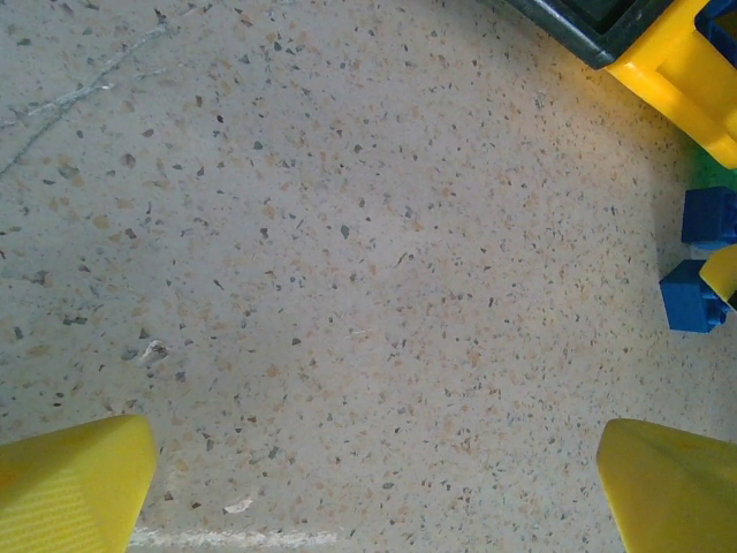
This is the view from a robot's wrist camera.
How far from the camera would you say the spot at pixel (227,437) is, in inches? Maybe 5 inches.
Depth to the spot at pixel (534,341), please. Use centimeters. Around 20 centimeters.
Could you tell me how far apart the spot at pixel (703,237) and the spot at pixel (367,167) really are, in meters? Looks like 0.22 meters.
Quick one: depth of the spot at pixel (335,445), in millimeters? I'd say 151 millimeters.
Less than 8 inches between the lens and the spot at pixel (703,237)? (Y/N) N.
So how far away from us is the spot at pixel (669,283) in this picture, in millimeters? About 250 millimeters.
